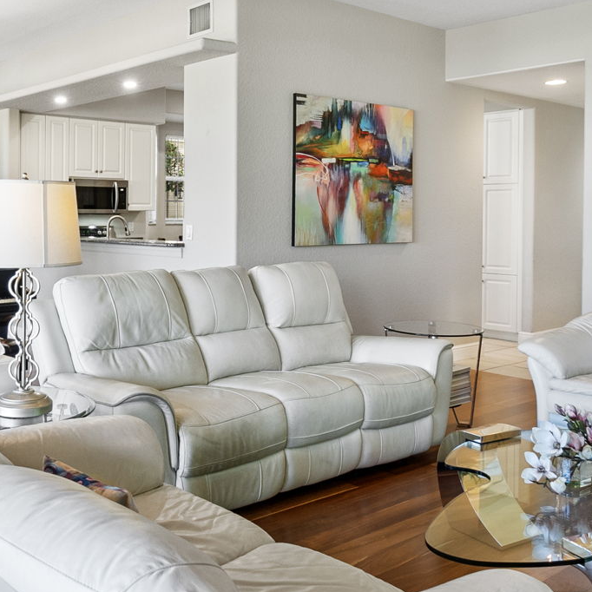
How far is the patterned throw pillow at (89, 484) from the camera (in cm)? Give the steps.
Edge pixels: (43, 462), (132, 501)
Actual size ≈ 22.2 cm
Size in pixels = sqrt((132 - 43)^2 + (501 - 462)^2) = 97 px
Focal length ≈ 810 px
Depth = focal length * actual size / size in pixels = 810 * 22.2 / 97 = 185.4 cm
